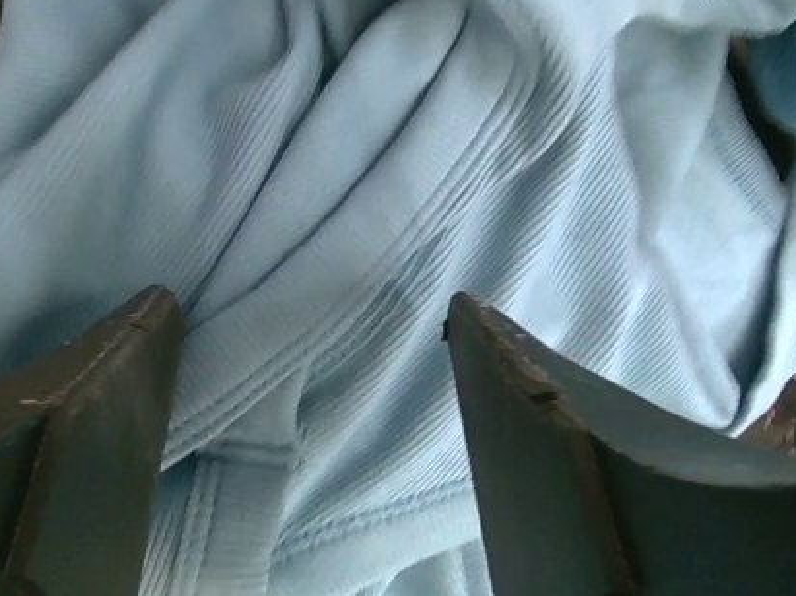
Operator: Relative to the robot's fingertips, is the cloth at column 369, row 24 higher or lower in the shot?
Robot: Higher.
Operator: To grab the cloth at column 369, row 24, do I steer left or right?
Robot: Right.
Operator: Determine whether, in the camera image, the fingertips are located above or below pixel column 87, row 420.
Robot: Above.
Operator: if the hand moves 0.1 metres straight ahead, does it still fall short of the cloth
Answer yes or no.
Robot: No.
